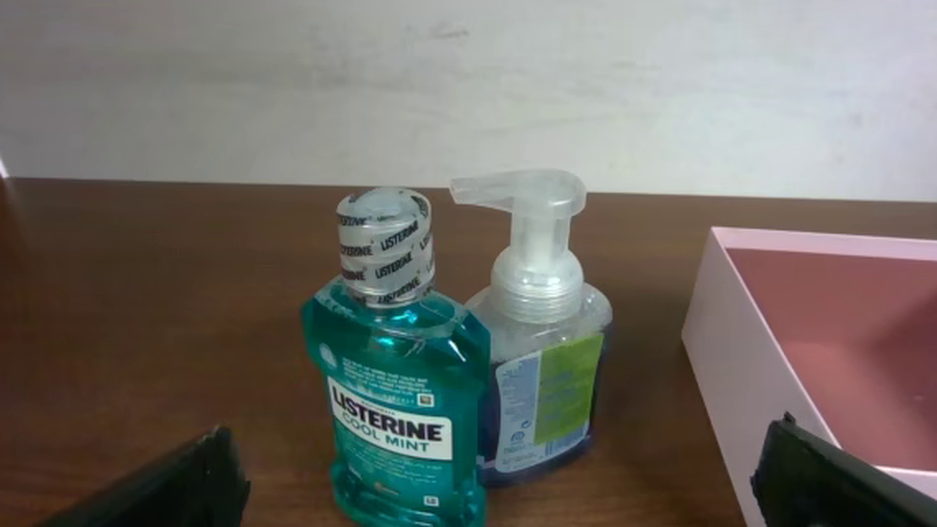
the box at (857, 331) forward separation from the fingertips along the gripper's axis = 254 mm
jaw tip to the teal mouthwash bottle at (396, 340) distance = 98 mm
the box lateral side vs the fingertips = right
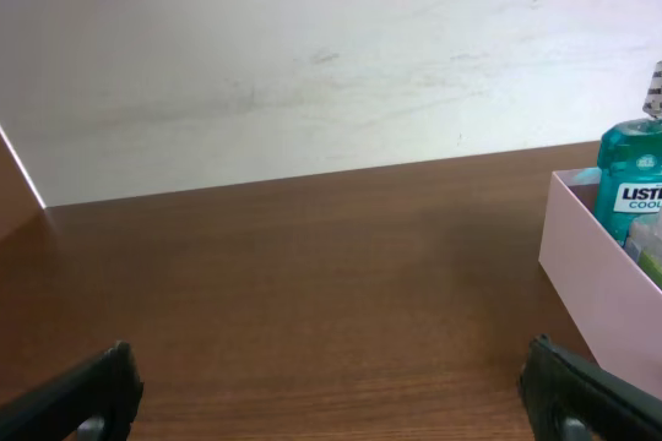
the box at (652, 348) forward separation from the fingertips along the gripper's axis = 93 mm
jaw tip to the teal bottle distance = 298 mm
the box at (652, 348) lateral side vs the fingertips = right
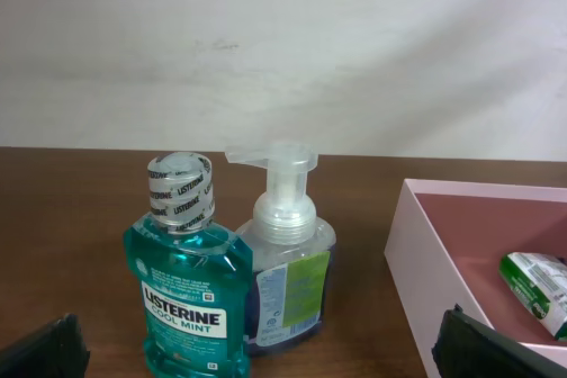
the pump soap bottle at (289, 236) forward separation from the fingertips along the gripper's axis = 127 mm
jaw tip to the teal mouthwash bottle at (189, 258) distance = 98 mm
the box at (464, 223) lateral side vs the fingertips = right
